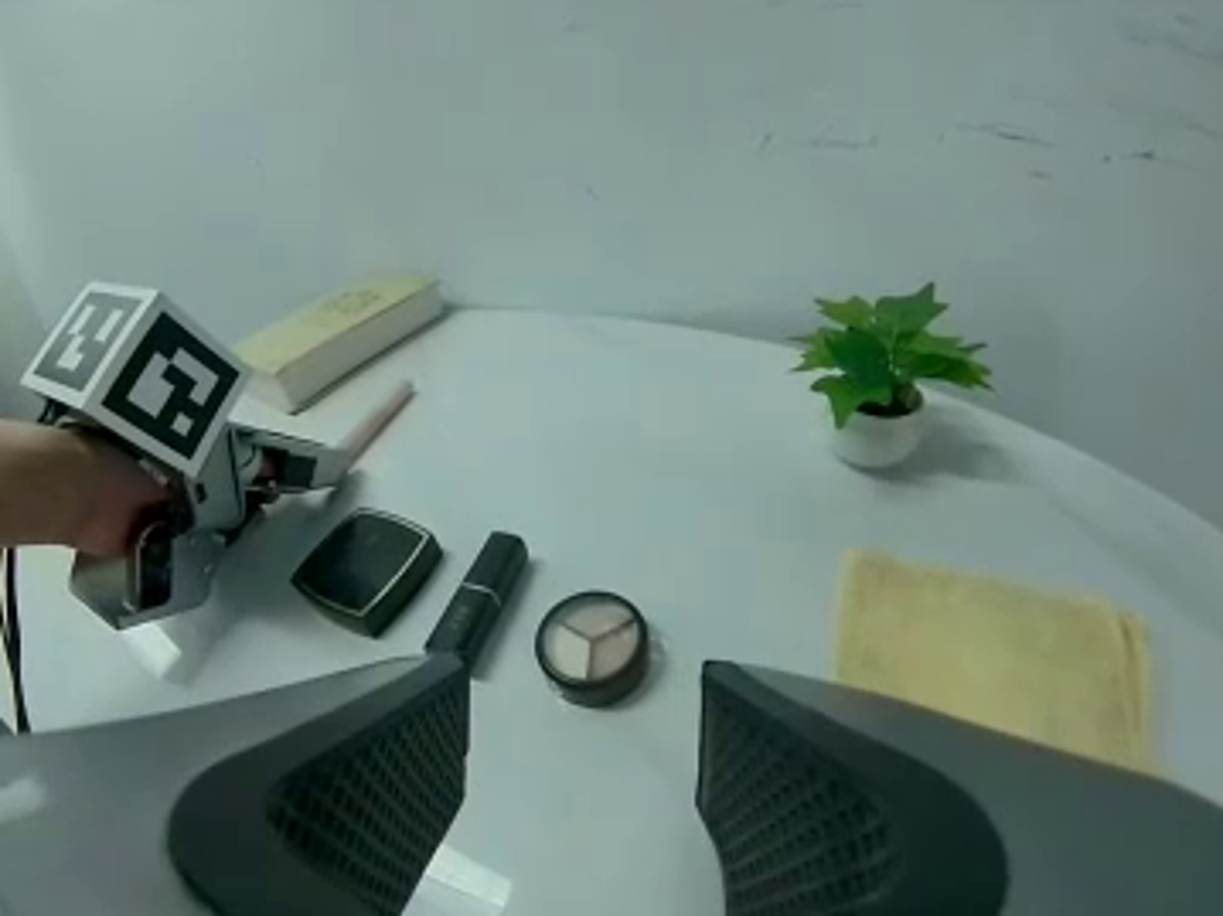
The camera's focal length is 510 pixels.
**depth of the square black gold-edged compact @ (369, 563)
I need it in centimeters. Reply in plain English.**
The square black gold-edged compact @ (369, 563) appears at a camera distance of 26.2 cm.

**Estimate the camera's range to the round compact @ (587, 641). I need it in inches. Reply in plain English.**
From the viewpoint of this photo, the round compact @ (587, 641) is 8.5 in away.

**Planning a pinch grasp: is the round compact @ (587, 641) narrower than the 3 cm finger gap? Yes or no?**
No.

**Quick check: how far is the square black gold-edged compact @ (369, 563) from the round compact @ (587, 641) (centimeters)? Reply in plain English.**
The Euclidean distance from the square black gold-edged compact @ (369, 563) to the round compact @ (587, 641) measures 12.9 cm.

